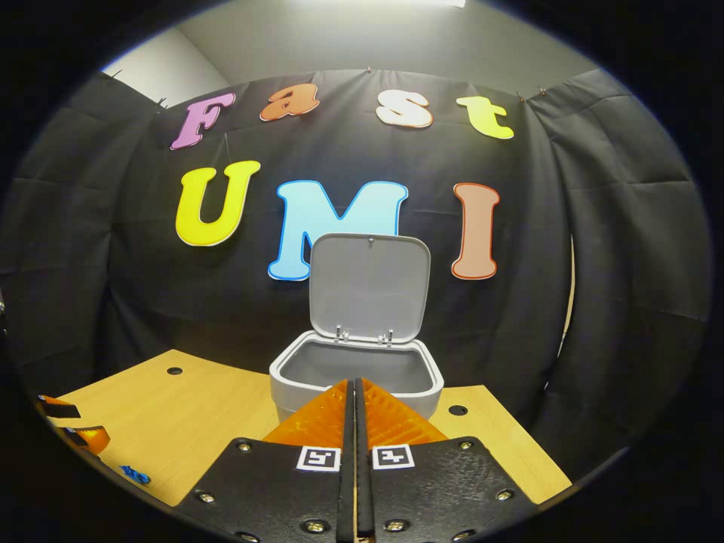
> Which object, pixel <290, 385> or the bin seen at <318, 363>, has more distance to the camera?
That's the bin seen at <318, 363>.
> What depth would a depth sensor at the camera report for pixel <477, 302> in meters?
Depth: 0.609 metres.
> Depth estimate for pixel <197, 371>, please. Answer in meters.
0.550 metres or so.
